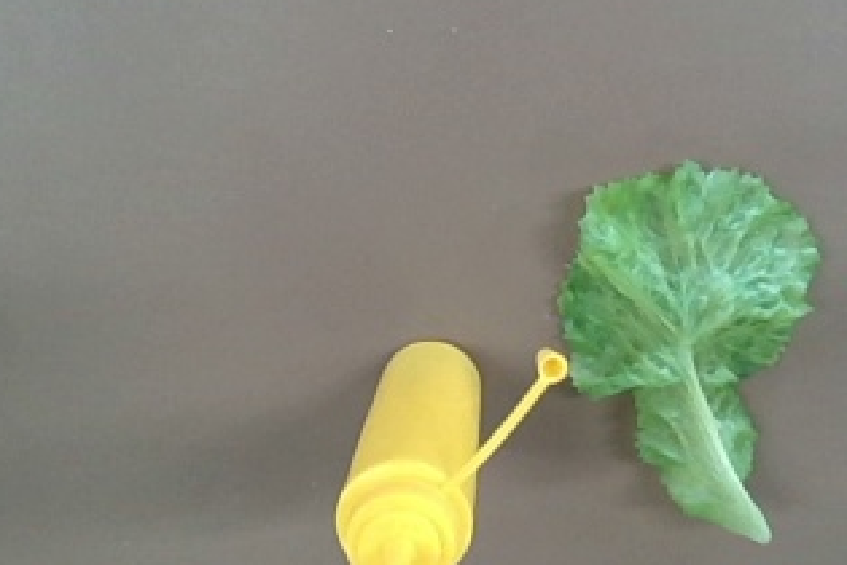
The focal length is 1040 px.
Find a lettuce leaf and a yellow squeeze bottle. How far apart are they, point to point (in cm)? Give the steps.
Lettuce leaf: pixel (689, 275), depth ≈ 46.1 cm
Yellow squeeze bottle: pixel (401, 517), depth ≈ 34.4 cm
Difference across the image ≈ 14.1 cm
Depth difference = 46.1 − 34.4 = 11.7 cm
Distance = √(difference across the image² + depth difference²) = √(14.1² + 11.7²) = 18.3 cm
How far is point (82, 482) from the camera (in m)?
0.511
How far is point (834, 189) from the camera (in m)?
0.469
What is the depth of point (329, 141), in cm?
47.1
